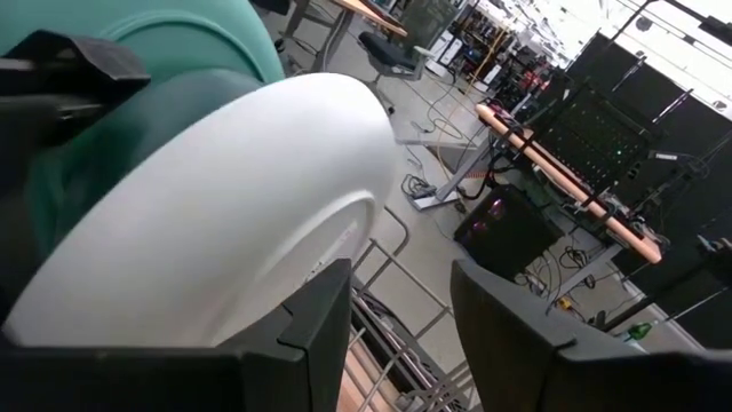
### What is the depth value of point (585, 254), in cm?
235.0

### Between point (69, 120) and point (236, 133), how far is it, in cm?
5.7

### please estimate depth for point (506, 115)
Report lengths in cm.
237.1

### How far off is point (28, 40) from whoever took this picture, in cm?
11.7

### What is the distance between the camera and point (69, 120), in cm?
10.8

